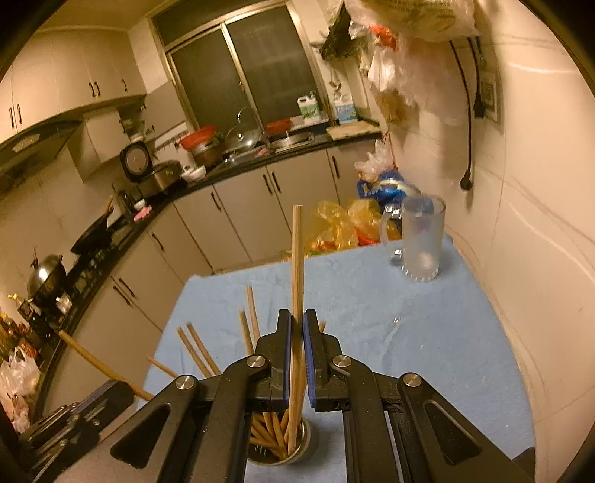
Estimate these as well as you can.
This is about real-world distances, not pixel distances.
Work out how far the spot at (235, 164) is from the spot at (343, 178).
0.702 m
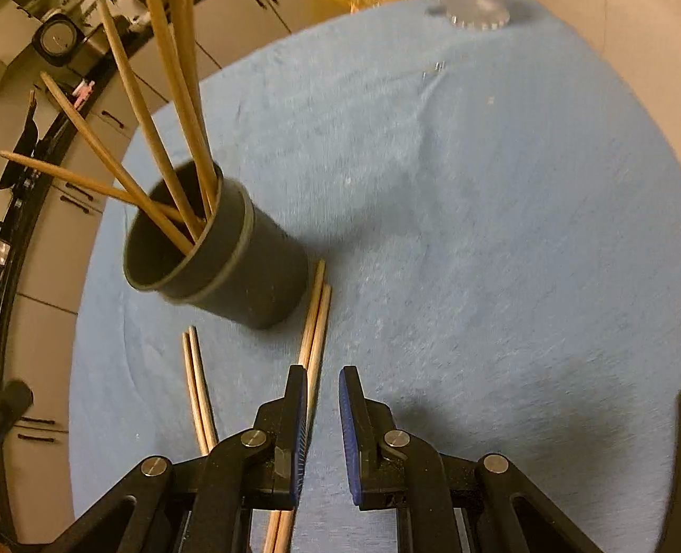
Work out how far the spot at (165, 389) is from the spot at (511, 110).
0.370 m
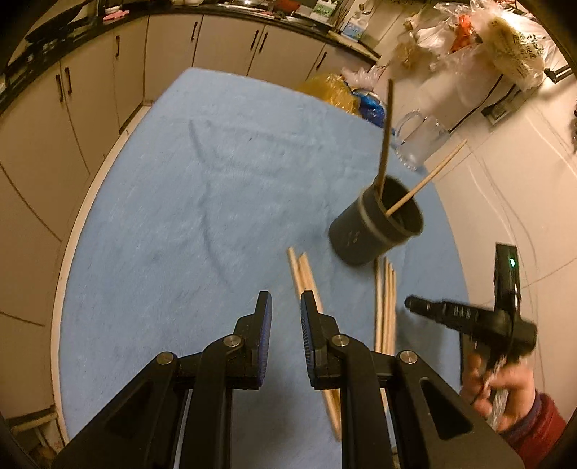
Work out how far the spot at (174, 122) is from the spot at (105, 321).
0.291 m
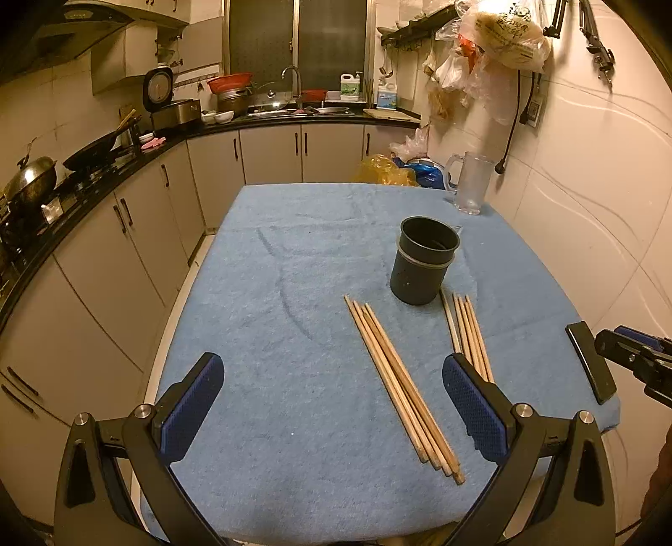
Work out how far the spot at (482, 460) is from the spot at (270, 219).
0.534 m
